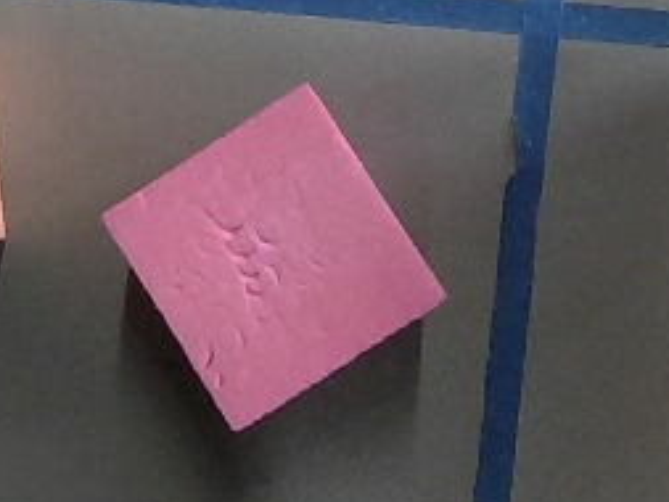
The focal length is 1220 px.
the block seen at [273, 257] aperture needed: 2 inches
